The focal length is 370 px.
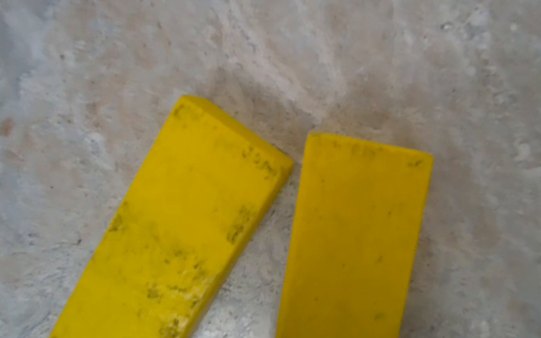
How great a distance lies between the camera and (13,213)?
127 millimetres

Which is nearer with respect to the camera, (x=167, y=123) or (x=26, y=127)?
(x=167, y=123)

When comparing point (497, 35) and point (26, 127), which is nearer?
point (497, 35)

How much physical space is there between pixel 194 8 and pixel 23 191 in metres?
0.071

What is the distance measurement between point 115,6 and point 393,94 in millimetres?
79

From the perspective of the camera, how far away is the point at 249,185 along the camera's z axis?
0.303ft

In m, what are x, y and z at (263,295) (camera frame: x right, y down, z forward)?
(-0.001, 0.034, 0.110)

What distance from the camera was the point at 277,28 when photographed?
0.101m

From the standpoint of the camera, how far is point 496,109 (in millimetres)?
88

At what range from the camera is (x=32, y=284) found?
0.128 m

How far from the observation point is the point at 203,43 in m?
0.107

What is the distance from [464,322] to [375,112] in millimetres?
61

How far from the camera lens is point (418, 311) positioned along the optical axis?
0.323ft

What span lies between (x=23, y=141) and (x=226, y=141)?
66 millimetres

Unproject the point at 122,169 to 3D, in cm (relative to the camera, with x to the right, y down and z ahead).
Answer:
(-4.0, 0.0, 11.6)

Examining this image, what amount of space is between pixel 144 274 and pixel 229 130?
0.132 feet

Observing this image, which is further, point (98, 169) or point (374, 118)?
point (98, 169)

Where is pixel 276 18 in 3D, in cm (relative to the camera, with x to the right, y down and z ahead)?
(0.3, -3.7, 10.1)

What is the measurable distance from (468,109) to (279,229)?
6.0 centimetres

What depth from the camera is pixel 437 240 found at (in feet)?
0.313

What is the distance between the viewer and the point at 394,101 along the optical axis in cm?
9.5
